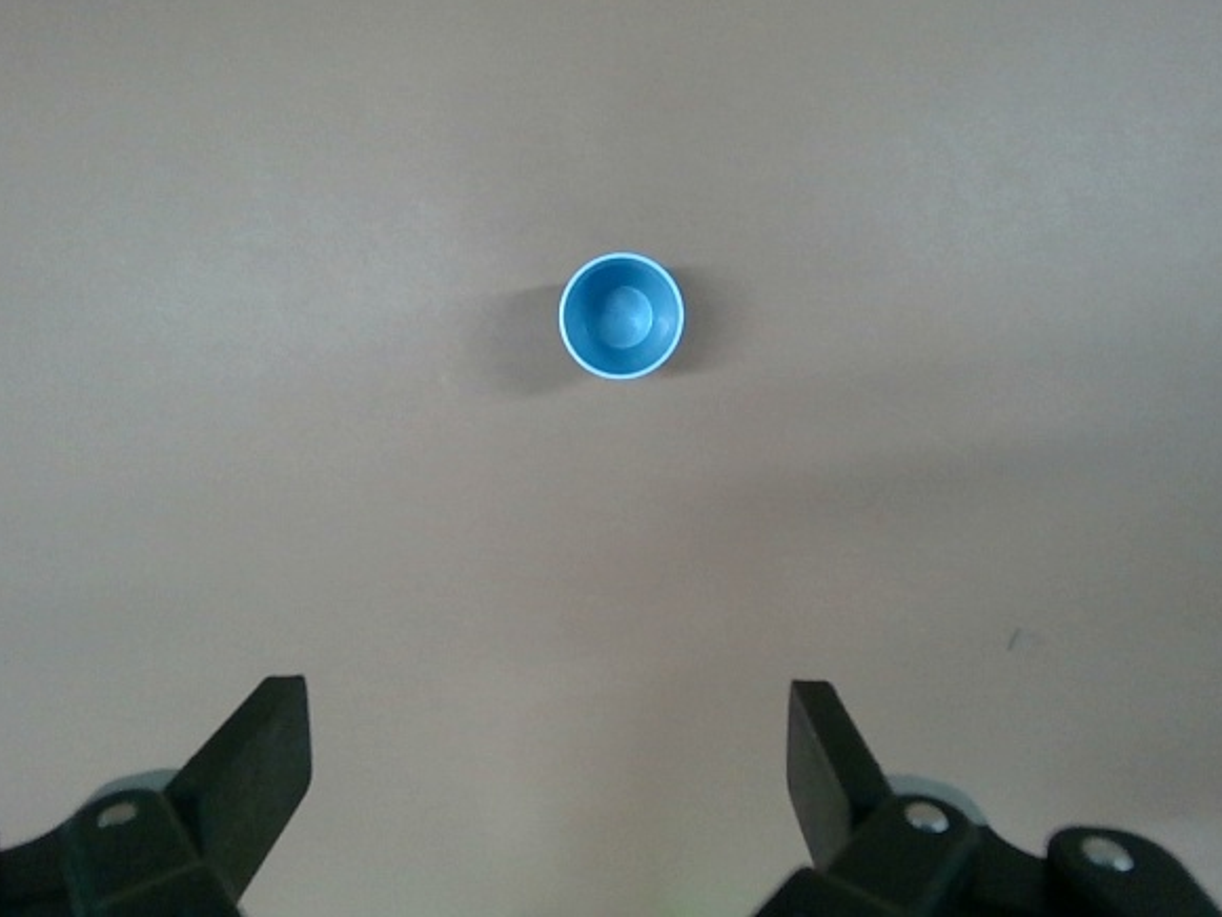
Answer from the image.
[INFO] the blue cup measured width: 8.5 cm
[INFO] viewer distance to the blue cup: 59.1 cm
